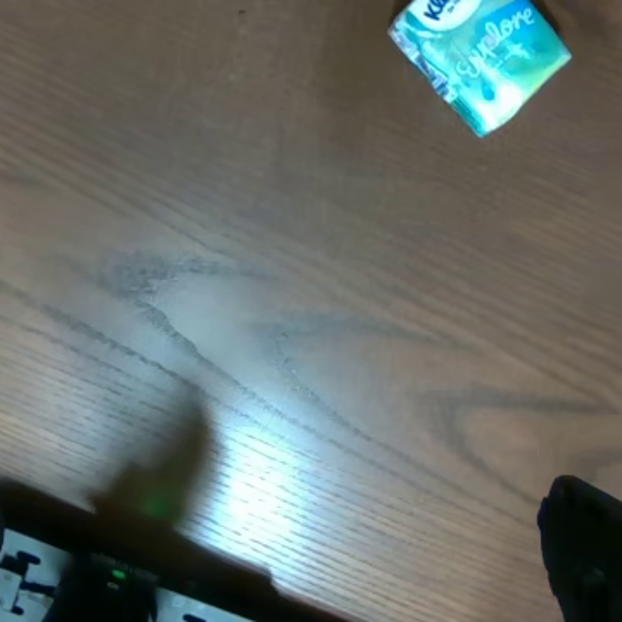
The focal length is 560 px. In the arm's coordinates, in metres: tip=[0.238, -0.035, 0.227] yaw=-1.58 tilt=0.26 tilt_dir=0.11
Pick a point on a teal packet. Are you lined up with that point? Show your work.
Teal packet: pixel (481, 56)
Spot straight below the gripper: (274, 290)
Error right in the picture ≈ 0.099 m
Error up in the picture ≈ 0.121 m
Picture right, in the arm's axes = (cos(yaw), sin(yaw)) = (cos(-1.58), sin(-1.58)) = (-0.009, -1.000)
Picture up, in the arm's axes = (-sin(yaw), cos(yaw)) = (1.000, -0.009)
Move = error right × picture right + error up × picture up = 0.099 × (-0.009, -1.000) + 0.121 × (1.000, -0.009) = (0.120, -0.100) m
Target = tip + move = (0.238, -0.035) + (0.120, -0.100) = (0.358, -0.135) m
Distance to move = √(0.120² + (-0.100)²) = 0.156 m
Lined up (within 0.02 m)? 0.156 ≥ 0.02, so no
